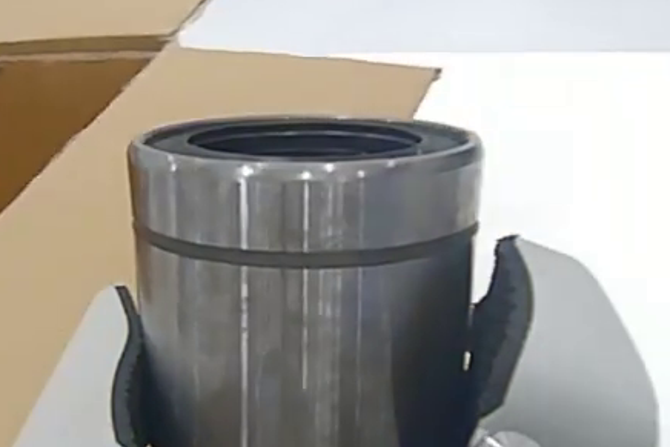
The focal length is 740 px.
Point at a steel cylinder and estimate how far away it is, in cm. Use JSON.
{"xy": [303, 344], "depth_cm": 9.6}
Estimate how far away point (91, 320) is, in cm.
11.6
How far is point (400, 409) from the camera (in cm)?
10.1
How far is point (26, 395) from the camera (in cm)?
19.3
